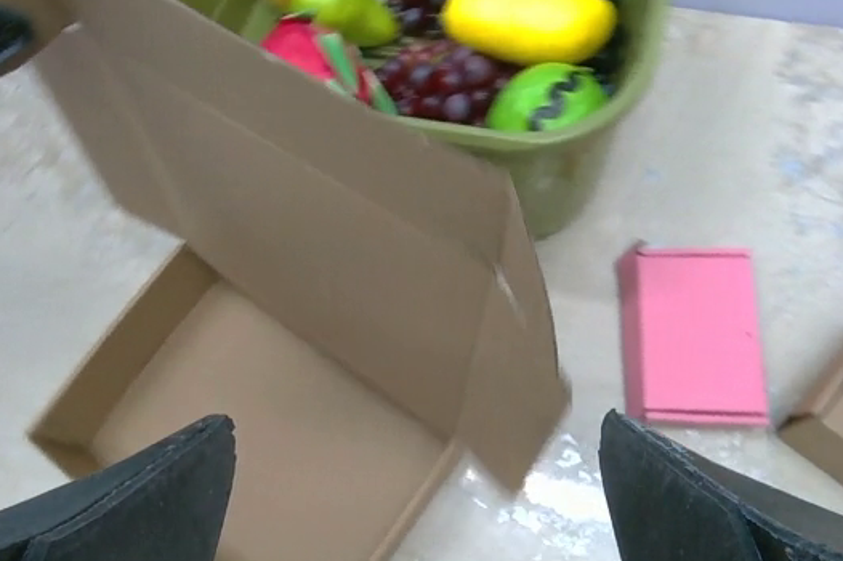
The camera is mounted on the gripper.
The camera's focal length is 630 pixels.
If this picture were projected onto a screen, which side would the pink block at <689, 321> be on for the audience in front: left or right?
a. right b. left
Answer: a
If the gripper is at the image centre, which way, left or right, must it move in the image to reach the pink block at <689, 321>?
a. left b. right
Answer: b
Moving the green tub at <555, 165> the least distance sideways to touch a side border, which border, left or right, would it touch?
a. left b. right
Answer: b
